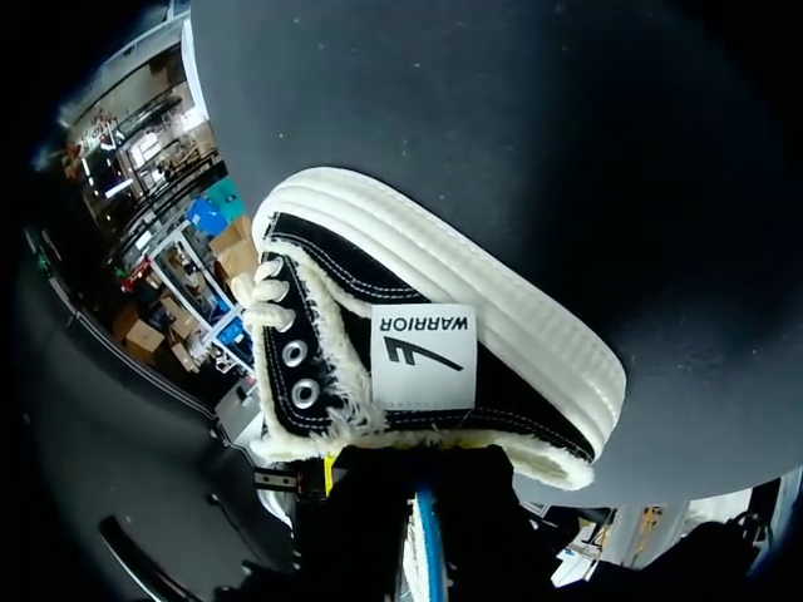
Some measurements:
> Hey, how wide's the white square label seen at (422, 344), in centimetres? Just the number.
3.5
